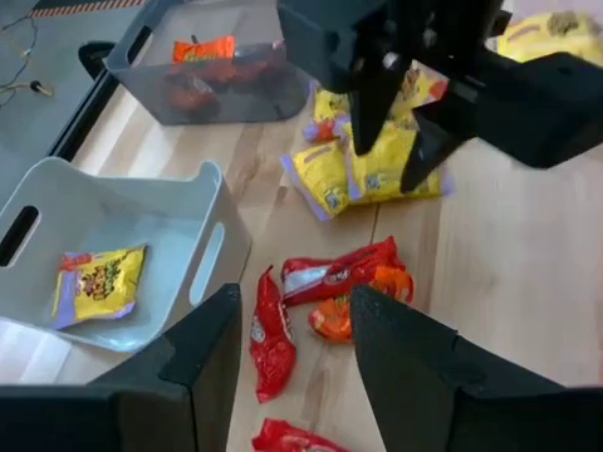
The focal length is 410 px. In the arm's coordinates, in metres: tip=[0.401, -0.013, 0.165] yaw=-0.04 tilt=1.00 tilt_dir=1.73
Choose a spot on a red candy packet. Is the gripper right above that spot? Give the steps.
Red candy packet: at (271, 343)
Where the gripper would land: (361, 421)
Error right in the picture: about -0.049 m
Error up in the picture: about 0.046 m
Picture right, in the arm's axes = (cos(yaw), sin(yaw)) = (cos(-0.04), sin(-0.04)) = (0.999, -0.040)
Picture up, in the arm's axes = (-sin(yaw), cos(yaw)) = (0.040, 0.999)
Move = error right * picture right + error up * picture up = -0.049 * (0.999, -0.040) + 0.046 * (0.040, 0.999) = (-0.047, 0.048) m
Goal = tip + move = (0.401, -0.013) + (-0.047, 0.048) = (0.354, 0.035) m
Length of the move = sqrt((-0.047)^2 + 0.048^2) = 0.067 m
Lined up (within 0.02 m)? 0.067 >= 0.02, so no
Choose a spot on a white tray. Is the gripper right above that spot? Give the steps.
White tray: at (93, 214)
Where the gripper would land: (361, 421)
Error right in the picture: about -0.224 m
Error up in the picture: about 0.191 m
Picture right, in the arm's axes = (cos(yaw), sin(yaw)) = (cos(-0.04), sin(-0.04)) = (0.999, -0.040)
Picture up, in the arm's axes = (-sin(yaw), cos(yaw)) = (0.040, 0.999)
Move = error right * picture right + error up * picture up = -0.224 * (0.999, -0.040) + 0.191 * (0.040, 0.999) = (-0.216, 0.200) m
Goal = tip + move = (0.401, -0.013) + (-0.216, 0.200) = (0.185, 0.187) m
Length of the move = sqrt((-0.216)^2 + 0.200^2) = 0.294 m
Lined up (within 0.02 m)? 0.294 >= 0.02, so no
